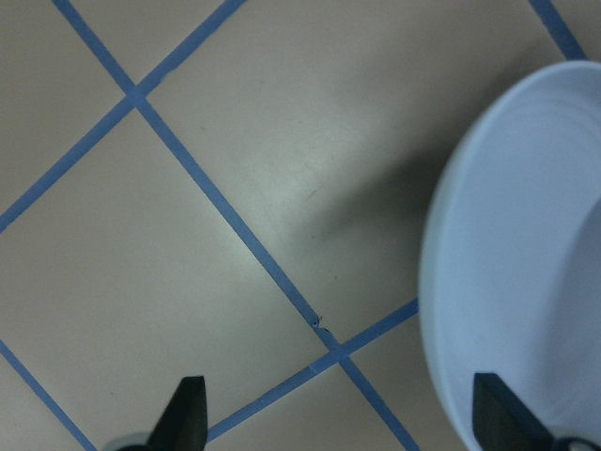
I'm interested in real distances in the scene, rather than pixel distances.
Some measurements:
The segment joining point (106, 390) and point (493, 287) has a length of 310 mm.
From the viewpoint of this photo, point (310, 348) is 326 mm away.
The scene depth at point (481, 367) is 237 mm.
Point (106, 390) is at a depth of 360 mm.
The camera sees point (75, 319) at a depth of 348 mm.
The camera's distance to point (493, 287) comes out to 241 mm.
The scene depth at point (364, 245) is 302 mm.
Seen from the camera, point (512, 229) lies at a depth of 238 mm.
